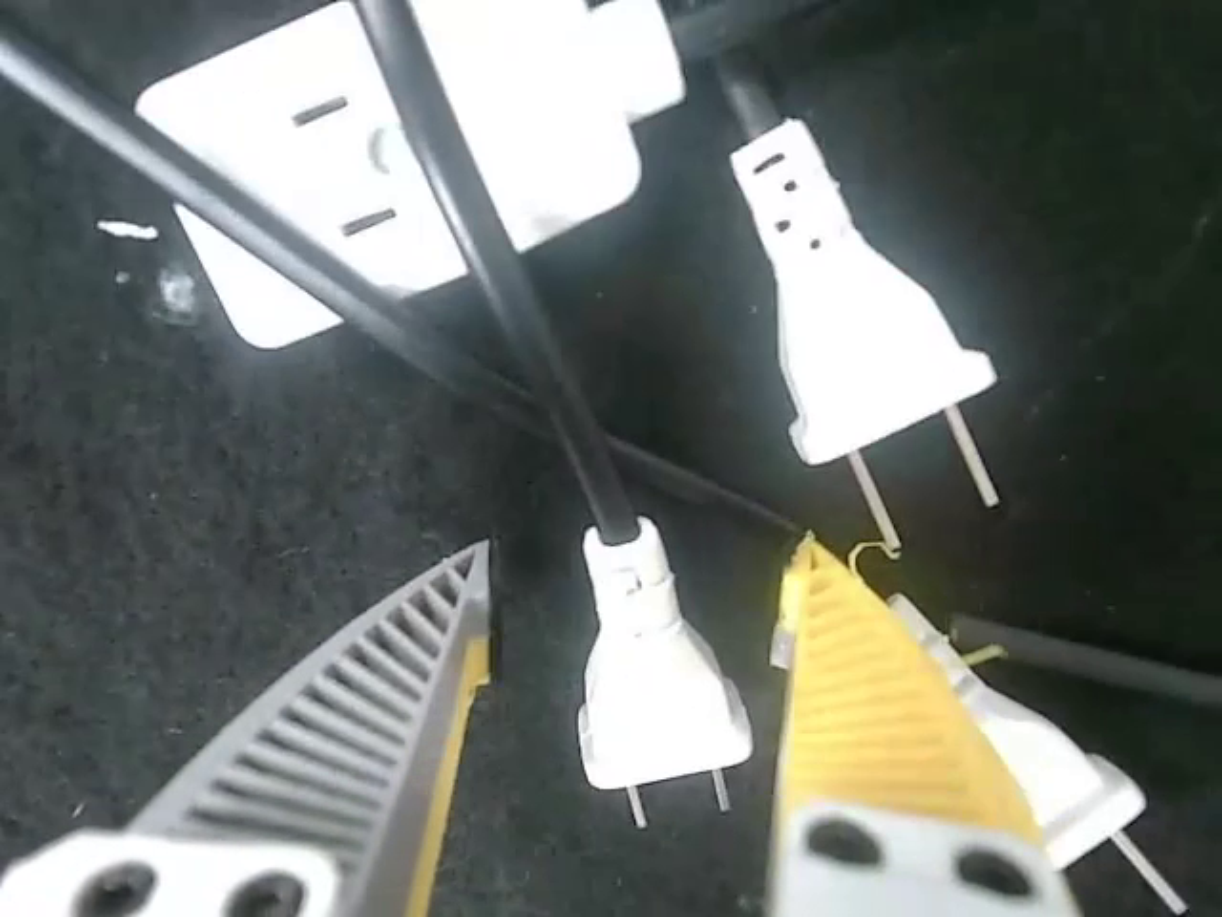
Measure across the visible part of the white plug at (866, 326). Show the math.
Real size ≈ 1.7 cm
Edge pixels: (789, 387), (919, 285)
Size in pixels = sqrt((919 - 789)^2 + (387 - 285)^2) = 165 px
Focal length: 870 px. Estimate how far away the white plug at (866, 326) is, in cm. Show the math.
Distance = focal length * real size / size in pixels = 870 * 1.7 / 165 = 9.0 cm
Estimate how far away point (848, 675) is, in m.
0.097
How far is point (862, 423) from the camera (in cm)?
9.1
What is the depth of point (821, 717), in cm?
9.2
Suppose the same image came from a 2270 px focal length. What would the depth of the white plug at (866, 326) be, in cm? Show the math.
Distance = focal length * real size / size in pixels = 2270 * 1.7 / 165 = 23.4 cm
